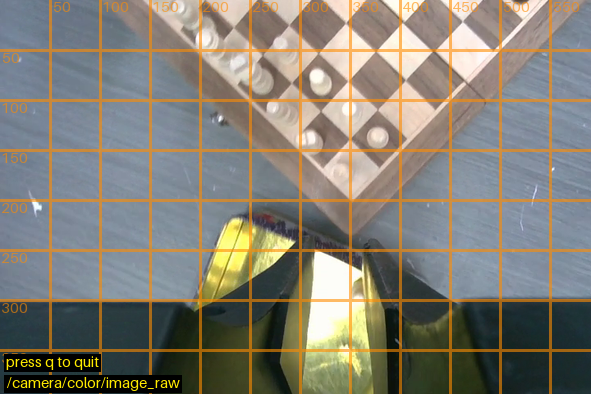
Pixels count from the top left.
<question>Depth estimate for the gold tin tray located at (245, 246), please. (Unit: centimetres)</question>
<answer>About 30.2 cm from the camera.</answer>
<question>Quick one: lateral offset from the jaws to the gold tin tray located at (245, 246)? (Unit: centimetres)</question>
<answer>Best guess: 7.9 cm left.</answer>
